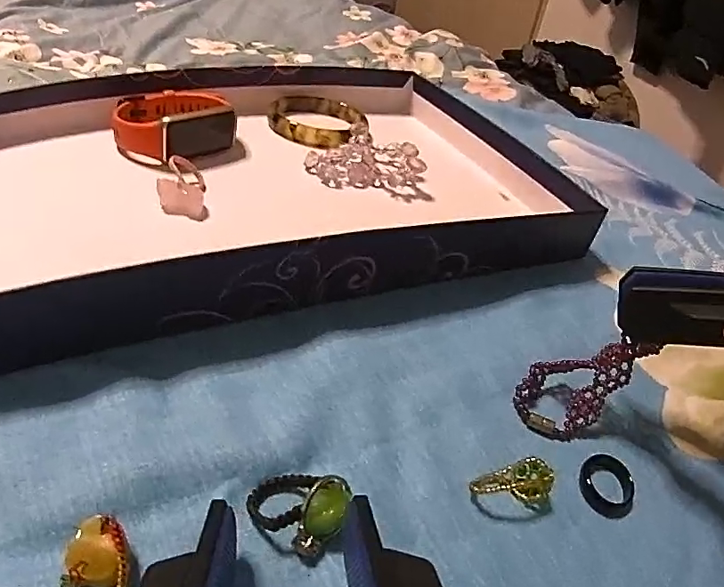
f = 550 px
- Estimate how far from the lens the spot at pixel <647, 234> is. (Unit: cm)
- approx. 34.4 centimetres
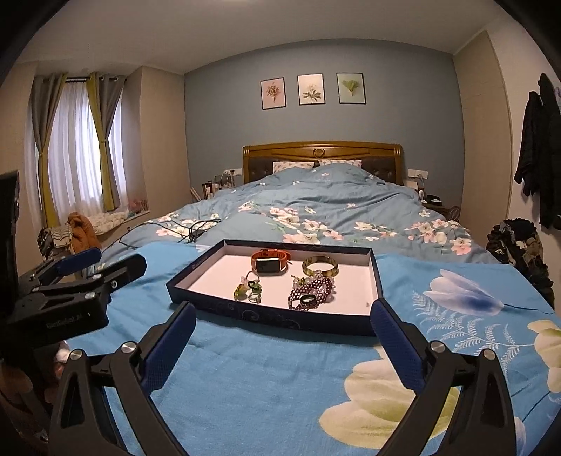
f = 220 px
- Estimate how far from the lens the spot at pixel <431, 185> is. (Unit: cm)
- approx. 195.4 centimetres
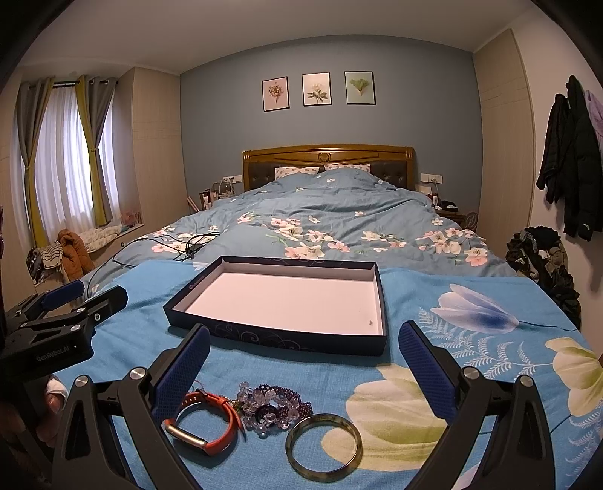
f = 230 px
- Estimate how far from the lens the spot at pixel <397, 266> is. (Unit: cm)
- approx. 64.2 centimetres
